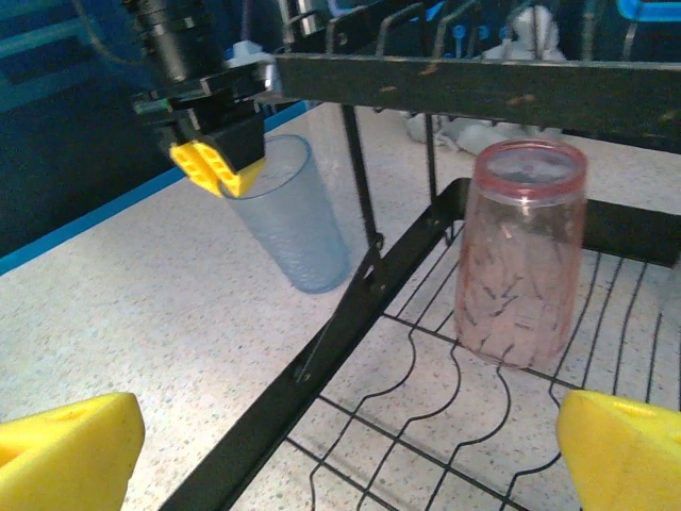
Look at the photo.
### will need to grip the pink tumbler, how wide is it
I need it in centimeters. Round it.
7 cm

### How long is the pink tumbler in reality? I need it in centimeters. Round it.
16 cm

